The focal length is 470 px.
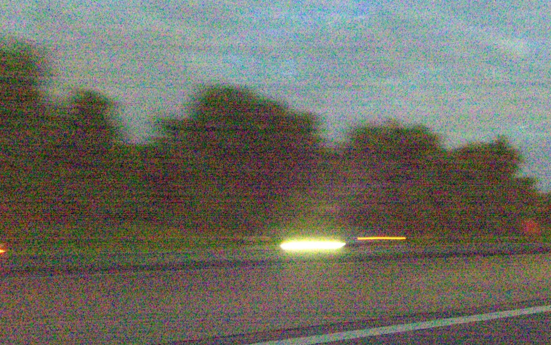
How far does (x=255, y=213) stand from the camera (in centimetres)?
3176

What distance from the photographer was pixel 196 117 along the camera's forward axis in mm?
33076

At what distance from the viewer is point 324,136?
114 ft

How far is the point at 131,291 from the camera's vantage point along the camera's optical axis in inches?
210

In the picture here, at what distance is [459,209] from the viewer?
38.8 metres

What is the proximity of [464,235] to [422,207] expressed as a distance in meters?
4.93

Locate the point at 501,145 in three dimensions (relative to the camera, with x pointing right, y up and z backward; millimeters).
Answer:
(20388, 2416, -40886)

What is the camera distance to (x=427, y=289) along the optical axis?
23.2 ft

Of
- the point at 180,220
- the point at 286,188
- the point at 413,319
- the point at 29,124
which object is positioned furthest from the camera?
the point at 286,188

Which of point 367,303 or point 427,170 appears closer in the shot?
point 367,303

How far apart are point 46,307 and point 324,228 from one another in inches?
1156

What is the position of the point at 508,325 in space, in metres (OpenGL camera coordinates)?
(3.18, -1.99, -6.00)

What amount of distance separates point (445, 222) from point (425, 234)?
295 cm

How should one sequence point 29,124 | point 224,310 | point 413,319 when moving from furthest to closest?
1. point 29,124
2. point 413,319
3. point 224,310

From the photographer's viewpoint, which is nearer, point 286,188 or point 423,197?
point 286,188

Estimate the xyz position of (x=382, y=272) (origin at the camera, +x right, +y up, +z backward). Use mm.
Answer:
(1586, -1410, -6782)

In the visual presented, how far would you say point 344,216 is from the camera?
34849 millimetres

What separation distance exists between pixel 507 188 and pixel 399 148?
12.5m

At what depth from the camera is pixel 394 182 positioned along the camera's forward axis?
36419 millimetres

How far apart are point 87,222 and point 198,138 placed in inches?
335

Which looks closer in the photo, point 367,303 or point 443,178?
point 367,303

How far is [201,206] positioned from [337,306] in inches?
965

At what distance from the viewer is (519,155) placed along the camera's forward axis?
40.5 m
